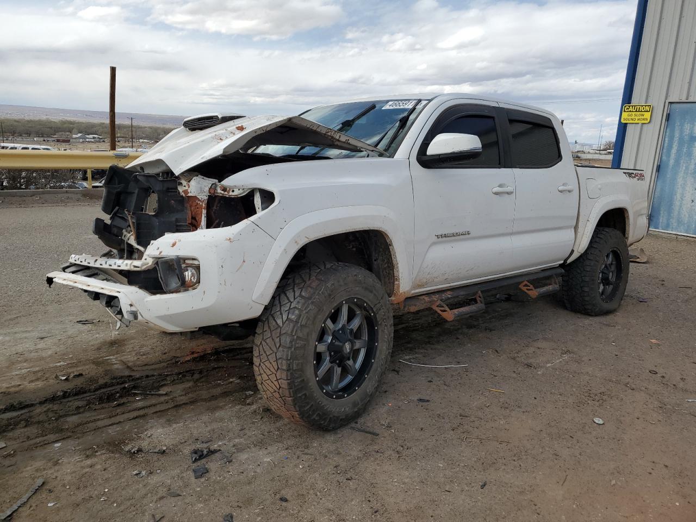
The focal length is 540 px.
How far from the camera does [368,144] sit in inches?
145

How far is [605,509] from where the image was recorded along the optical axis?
2.58 m

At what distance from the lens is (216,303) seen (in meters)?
2.70

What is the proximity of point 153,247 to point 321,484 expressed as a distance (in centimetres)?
147

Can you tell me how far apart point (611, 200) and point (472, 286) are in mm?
2185

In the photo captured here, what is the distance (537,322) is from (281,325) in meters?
3.37

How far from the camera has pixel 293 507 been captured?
8.25 feet

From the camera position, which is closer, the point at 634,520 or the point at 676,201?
the point at 634,520

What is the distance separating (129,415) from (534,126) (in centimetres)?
393

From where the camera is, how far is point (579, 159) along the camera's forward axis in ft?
62.6

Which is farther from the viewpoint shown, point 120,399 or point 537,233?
point 537,233

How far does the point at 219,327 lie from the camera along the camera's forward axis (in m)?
3.11

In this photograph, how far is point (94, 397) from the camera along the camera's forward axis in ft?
11.5

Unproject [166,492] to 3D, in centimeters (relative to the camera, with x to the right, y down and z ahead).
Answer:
(-86, 110, 258)

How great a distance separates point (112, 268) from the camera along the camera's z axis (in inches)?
120

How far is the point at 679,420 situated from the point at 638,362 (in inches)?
39.4

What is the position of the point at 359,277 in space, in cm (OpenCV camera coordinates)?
(7, 10, 321)

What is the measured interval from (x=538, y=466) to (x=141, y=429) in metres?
2.24

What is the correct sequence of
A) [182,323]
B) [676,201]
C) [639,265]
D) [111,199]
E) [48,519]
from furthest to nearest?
1. [676,201]
2. [639,265]
3. [111,199]
4. [182,323]
5. [48,519]

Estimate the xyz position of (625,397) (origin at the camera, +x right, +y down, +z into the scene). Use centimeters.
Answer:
(193, 95, 377)

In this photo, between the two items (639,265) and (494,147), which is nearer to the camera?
(494,147)

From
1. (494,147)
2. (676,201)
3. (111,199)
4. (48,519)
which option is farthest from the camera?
(676,201)

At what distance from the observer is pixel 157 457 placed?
9.42 feet
